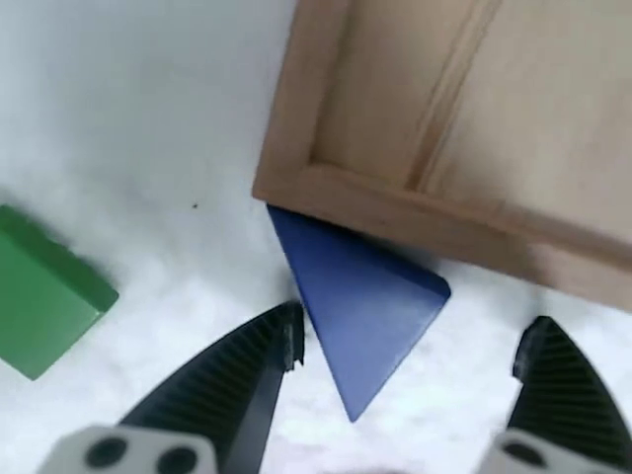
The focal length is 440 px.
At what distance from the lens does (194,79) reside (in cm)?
9.0

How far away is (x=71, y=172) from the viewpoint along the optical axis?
0.324ft

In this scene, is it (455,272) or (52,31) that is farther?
(455,272)

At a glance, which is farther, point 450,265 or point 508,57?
point 450,265

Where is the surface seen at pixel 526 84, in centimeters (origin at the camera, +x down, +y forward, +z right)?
(-3.2, 9.3, 4.1)

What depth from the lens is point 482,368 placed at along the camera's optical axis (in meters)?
0.12

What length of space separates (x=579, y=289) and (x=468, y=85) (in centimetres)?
5.8

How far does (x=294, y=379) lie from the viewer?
0.13 meters

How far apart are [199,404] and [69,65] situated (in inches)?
2.81

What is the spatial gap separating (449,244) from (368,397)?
0.158ft

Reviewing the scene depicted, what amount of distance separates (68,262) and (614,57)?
12.9cm

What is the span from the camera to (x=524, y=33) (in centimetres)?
8.8

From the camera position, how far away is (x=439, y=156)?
100mm

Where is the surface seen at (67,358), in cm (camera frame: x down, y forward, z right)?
(3.4, 12.4, -7.2)

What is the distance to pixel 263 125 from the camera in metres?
0.09

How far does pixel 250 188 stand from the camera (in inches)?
4.05

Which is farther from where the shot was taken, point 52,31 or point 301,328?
point 301,328

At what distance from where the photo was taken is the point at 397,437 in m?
0.14

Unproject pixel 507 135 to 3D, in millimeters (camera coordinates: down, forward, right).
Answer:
(-22, 98, 39)

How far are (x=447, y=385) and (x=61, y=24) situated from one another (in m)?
0.13

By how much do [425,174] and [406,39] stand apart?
0.03m
